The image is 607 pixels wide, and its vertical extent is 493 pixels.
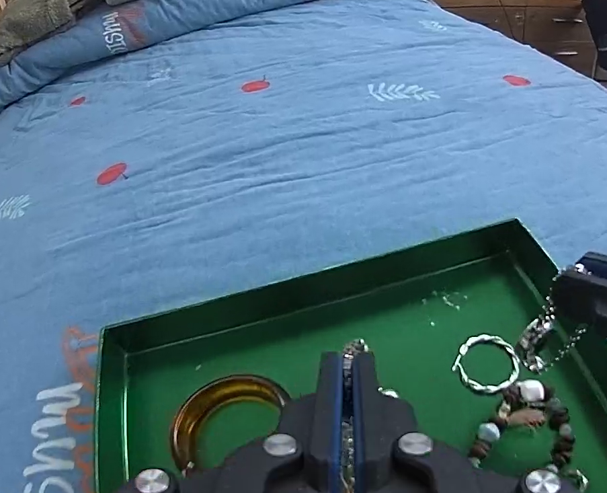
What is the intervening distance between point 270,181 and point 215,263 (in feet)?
0.373

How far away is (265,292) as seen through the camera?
0.261 meters

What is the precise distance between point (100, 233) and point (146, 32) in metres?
0.792

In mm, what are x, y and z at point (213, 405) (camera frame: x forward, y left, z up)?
(232, 56, -95)

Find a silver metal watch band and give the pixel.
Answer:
(539, 339)

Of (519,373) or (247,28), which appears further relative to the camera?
(247,28)

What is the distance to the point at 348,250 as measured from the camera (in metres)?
0.316

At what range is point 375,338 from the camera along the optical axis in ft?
0.833

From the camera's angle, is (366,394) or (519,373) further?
(519,373)

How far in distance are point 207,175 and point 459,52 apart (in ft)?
1.578

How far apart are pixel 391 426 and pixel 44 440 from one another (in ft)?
0.898

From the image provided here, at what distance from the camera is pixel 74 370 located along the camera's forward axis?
273mm

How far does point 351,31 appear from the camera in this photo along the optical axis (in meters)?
0.759

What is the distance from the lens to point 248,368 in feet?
0.833

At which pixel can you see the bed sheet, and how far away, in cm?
(287,151), 43.8 cm

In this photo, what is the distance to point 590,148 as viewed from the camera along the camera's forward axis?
0.367m

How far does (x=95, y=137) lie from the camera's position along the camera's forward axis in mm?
578

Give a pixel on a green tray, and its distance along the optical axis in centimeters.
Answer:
(522,259), 26.4 centimeters

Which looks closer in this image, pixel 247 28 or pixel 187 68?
pixel 187 68

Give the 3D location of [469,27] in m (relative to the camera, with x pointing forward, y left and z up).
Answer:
(0.740, -0.342, 0.473)

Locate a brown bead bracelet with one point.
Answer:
(536, 420)

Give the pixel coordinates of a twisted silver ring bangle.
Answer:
(485, 363)
